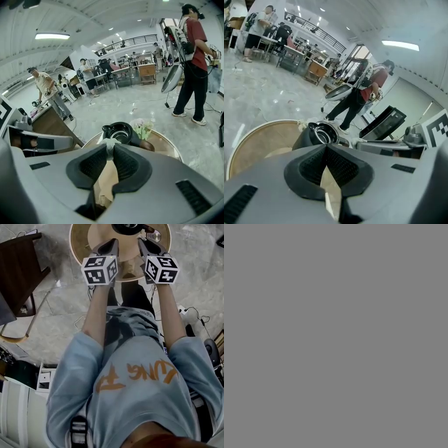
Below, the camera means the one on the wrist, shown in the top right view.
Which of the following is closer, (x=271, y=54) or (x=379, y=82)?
(x=379, y=82)

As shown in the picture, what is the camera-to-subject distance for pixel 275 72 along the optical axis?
1.40m

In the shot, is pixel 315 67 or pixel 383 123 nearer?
pixel 383 123

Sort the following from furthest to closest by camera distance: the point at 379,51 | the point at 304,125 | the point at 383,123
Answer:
the point at 379,51 > the point at 383,123 > the point at 304,125

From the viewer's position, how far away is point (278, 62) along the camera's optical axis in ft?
5.14

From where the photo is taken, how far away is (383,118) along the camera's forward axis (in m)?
1.36

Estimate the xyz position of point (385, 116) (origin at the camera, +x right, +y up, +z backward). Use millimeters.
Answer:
(987, -108, -1344)

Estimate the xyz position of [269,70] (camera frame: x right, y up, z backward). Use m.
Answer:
(-1.670, 1.063, -1.268)

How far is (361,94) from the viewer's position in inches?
41.62

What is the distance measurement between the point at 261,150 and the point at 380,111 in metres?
3.67

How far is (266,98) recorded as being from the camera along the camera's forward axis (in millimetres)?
775

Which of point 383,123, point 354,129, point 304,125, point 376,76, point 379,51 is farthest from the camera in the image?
point 379,51

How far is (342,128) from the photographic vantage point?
146.0cm

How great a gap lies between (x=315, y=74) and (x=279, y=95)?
5.588 ft

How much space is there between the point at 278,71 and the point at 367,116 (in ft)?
12.49

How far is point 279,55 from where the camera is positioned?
1.70 meters

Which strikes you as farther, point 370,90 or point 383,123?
point 383,123

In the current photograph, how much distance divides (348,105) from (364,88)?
1.255 feet

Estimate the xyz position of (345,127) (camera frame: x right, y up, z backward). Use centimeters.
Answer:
(18.7, -29.8, -142.5)

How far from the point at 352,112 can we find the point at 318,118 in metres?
0.61

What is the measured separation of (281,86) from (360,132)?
7.281 feet

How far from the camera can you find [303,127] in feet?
1.22

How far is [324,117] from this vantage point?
1446 millimetres
